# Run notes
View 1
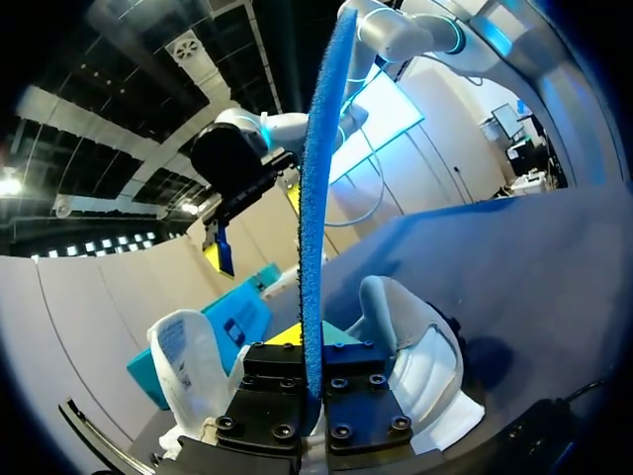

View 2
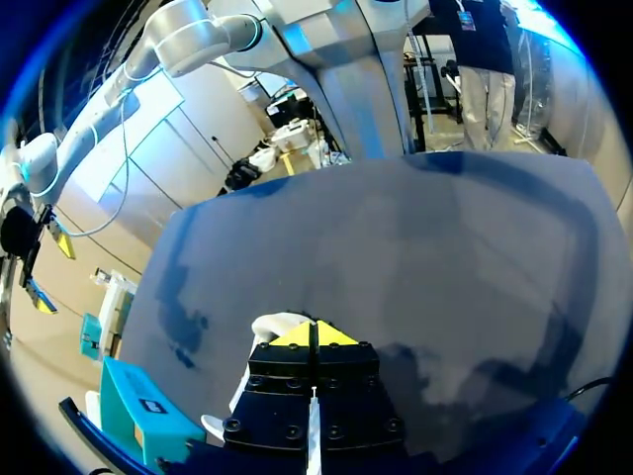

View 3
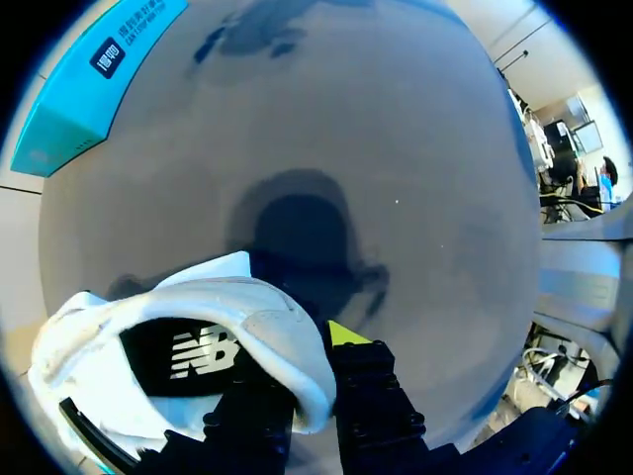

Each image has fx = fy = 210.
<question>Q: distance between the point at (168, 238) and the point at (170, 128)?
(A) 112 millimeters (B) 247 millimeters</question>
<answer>A</answer>
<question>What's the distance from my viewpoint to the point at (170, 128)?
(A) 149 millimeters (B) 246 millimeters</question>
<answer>A</answer>
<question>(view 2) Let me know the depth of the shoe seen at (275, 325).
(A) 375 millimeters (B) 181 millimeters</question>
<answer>B</answer>
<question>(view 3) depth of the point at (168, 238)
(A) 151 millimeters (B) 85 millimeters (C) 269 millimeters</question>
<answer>A</answer>
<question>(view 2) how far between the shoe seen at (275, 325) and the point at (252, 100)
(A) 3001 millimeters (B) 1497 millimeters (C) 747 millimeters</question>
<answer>A</answer>
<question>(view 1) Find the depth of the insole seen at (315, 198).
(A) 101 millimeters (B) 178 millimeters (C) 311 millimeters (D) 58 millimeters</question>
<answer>D</answer>
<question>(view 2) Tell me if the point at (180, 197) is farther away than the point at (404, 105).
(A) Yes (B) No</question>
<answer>A</answer>
